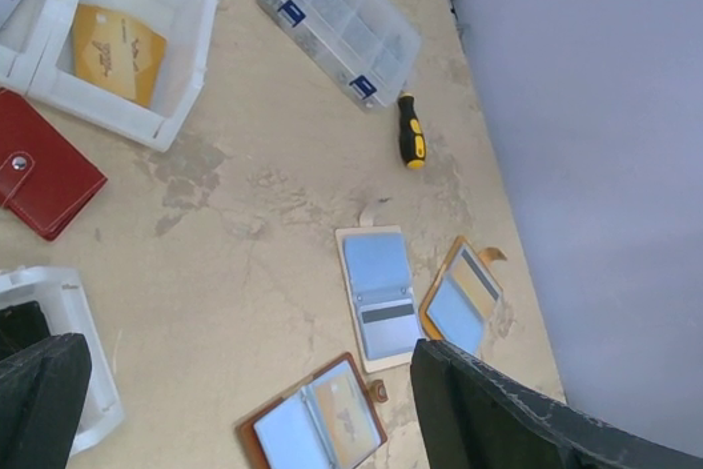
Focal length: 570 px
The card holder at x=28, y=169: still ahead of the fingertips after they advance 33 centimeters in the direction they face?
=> no
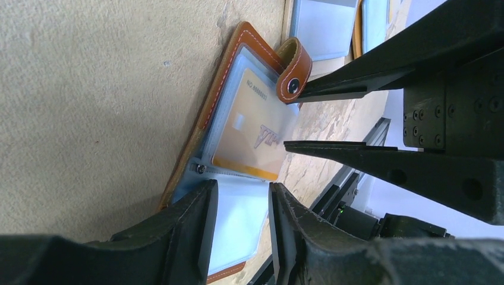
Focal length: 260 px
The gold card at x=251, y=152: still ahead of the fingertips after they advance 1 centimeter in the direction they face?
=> yes
